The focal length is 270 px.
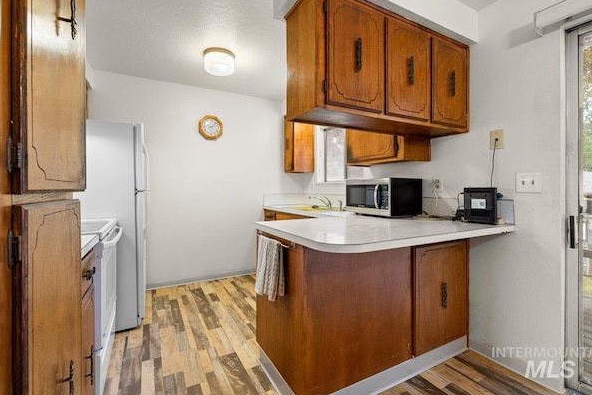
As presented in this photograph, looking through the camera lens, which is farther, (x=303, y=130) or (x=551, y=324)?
(x=303, y=130)

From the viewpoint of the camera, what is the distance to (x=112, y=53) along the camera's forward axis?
2614 mm

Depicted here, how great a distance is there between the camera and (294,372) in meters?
1.41

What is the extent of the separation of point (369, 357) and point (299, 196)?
9.46ft

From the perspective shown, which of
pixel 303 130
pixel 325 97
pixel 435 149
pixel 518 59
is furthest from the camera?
pixel 303 130

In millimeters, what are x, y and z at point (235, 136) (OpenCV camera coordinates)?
(-827, -836, 3718)

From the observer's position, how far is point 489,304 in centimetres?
190

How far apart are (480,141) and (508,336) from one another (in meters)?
1.33

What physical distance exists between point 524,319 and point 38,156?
2483mm

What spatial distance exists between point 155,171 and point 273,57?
6.22ft

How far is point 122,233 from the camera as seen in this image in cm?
222

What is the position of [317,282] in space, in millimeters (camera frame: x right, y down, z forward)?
(108, 426, 1378)

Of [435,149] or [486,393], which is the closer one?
[486,393]

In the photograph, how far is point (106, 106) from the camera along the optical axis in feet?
9.96

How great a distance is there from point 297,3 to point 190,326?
2.53 metres

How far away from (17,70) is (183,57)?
8.12 feet

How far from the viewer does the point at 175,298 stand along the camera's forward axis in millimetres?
2975

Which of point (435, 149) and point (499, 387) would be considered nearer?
point (499, 387)

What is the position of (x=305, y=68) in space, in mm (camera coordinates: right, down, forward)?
(52, -715, 1504)

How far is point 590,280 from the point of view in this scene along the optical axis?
5.08 ft

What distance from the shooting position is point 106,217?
221 cm

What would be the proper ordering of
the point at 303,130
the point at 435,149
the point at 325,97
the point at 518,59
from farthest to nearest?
the point at 303,130
the point at 435,149
the point at 518,59
the point at 325,97

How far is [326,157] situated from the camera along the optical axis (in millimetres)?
3896
